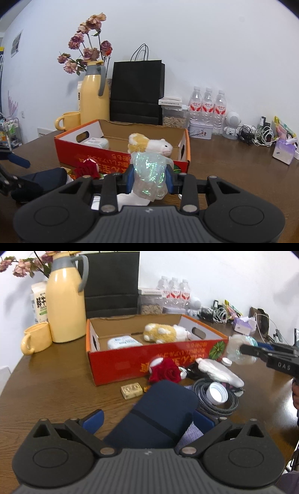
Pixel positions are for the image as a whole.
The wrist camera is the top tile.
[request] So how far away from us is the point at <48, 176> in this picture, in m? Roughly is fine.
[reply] 0.20
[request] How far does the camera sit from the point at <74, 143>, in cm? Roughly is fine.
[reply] 28
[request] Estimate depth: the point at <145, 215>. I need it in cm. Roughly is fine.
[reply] 5
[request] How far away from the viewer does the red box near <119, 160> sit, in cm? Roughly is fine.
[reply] 27
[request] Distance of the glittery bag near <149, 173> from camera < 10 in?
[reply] Yep.
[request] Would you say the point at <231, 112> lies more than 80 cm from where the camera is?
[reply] Nope.
